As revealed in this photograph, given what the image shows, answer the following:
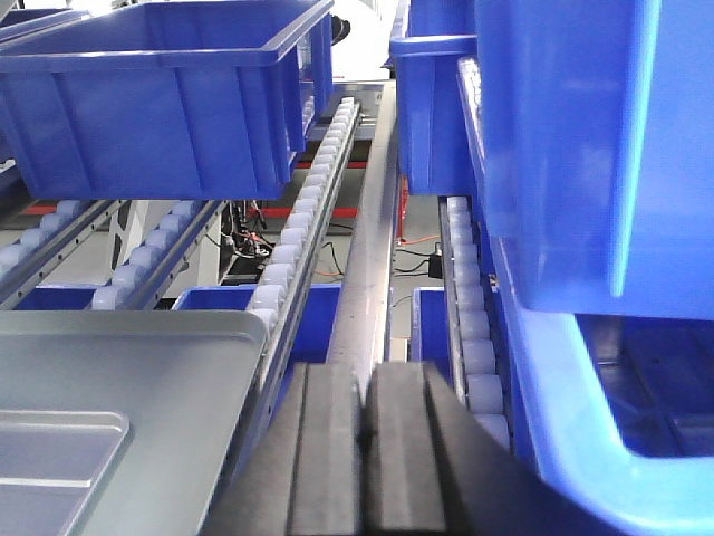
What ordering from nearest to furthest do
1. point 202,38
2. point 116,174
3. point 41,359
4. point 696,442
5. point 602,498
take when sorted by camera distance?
point 602,498 < point 696,442 < point 41,359 < point 116,174 < point 202,38

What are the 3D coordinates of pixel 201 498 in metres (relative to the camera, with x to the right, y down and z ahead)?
(-0.082, 0.131, 0.291)

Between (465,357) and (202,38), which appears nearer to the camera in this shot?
(465,357)

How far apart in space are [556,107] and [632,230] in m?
0.038

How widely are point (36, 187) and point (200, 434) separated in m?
0.444

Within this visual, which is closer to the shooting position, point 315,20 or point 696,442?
point 696,442

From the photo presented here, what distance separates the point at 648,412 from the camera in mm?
312

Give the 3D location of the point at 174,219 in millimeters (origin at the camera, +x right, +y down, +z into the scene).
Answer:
(-225, -37, 682)

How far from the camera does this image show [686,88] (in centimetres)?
12.3

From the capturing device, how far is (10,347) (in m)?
0.409

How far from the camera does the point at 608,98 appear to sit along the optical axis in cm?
12.8

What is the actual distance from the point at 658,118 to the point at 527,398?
0.077 metres

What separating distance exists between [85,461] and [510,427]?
272 millimetres

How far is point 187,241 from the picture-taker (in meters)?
0.678

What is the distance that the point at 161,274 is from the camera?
61.8 cm

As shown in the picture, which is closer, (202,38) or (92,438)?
(92,438)

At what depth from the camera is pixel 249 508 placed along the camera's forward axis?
2.83 inches

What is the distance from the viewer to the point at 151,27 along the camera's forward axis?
928 millimetres

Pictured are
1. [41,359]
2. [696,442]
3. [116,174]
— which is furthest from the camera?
[116,174]

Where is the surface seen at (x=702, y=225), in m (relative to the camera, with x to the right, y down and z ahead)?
(0.087, -0.006, 0.141)

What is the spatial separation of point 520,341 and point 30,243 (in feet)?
2.149

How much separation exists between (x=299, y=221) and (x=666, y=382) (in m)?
0.435

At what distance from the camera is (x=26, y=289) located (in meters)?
0.618
